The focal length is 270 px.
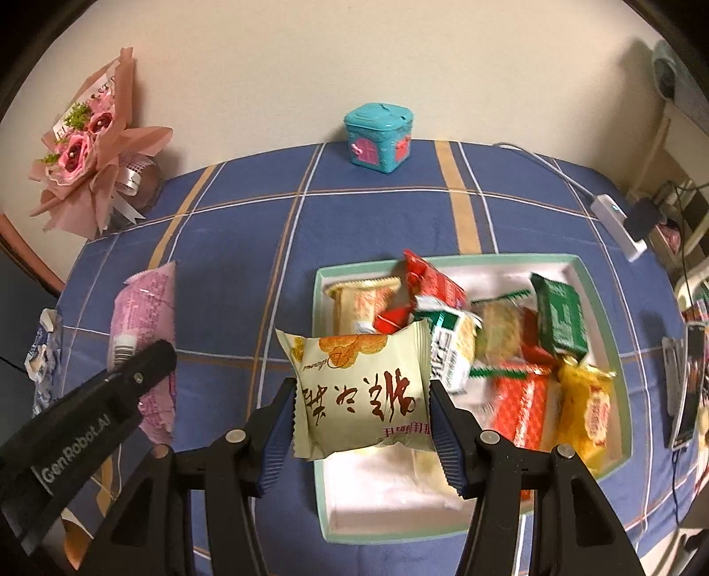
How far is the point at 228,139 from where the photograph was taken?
1.299ft

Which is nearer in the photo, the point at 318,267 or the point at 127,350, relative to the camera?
the point at 127,350

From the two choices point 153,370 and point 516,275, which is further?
point 516,275

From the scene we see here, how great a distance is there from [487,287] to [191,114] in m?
0.56

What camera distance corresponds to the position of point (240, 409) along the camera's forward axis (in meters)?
0.23

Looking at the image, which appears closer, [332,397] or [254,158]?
[332,397]

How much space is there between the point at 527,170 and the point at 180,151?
0.66 m

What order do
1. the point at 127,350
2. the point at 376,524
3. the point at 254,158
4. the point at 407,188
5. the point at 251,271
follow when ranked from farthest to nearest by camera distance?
the point at 254,158, the point at 407,188, the point at 251,271, the point at 376,524, the point at 127,350

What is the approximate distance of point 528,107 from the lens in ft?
0.98

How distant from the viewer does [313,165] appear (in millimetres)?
379

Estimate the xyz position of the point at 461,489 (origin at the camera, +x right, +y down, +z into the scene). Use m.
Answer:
(0.029, 0.050, 0.061)

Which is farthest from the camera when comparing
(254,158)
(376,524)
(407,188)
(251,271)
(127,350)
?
(254,158)

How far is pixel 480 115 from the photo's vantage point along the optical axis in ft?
1.12

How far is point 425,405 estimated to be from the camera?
104 millimetres

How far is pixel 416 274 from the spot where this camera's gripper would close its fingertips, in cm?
12.3

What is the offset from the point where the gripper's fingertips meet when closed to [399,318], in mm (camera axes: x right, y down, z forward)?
(29, -32, 77)

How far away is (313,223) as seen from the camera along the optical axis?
1.033 ft

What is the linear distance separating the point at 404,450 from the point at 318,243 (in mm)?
231

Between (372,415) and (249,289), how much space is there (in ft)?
0.75

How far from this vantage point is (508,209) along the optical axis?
11.94 inches

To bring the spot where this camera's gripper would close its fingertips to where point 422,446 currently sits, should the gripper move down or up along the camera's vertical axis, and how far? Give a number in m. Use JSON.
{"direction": "down", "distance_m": 0.021}

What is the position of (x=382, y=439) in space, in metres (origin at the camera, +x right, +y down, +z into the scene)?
(0.009, 0.052, 0.102)

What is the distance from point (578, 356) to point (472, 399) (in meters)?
0.10

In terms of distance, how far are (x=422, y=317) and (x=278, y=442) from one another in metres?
0.13

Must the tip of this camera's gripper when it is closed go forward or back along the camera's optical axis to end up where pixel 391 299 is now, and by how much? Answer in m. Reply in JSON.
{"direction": "forward", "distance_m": 0.096}

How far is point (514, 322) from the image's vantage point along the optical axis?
0.625 feet

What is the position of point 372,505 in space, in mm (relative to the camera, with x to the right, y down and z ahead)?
(11, 155, 178)
